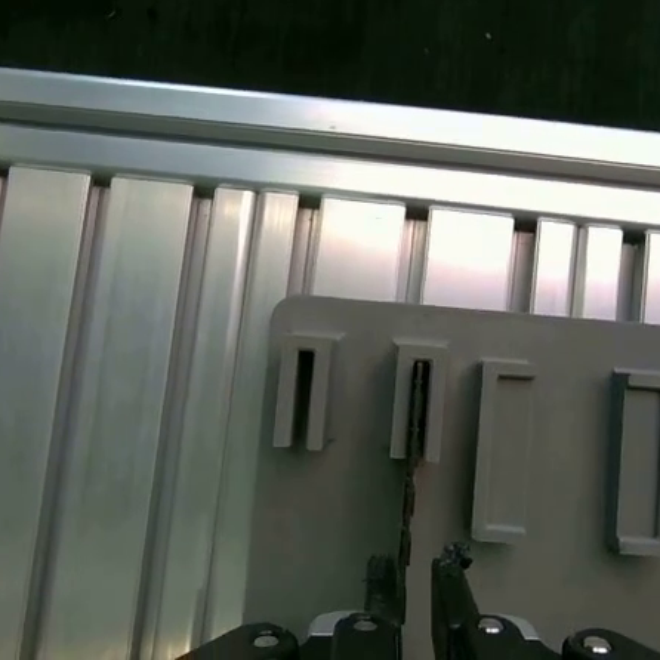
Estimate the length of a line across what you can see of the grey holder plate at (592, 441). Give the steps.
Actual size ≈ 10.7 cm
Edges: (540, 630), (566, 319)
Apparent size = √((566 − 540)² + (630 − 319)²) = 312 px
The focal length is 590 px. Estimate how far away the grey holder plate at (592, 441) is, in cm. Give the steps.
Distance = focal length × actual size ÷ apparent size = 590 × 10.7 ÷ 312 = 20.2 cm
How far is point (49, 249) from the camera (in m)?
0.21
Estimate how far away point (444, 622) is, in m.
0.12
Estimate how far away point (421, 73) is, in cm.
102.7
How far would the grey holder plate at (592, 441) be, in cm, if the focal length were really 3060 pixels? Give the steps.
Distance = focal length × actual size ÷ apparent size = 3060 × 10.7 ÷ 312 = 104.9 cm
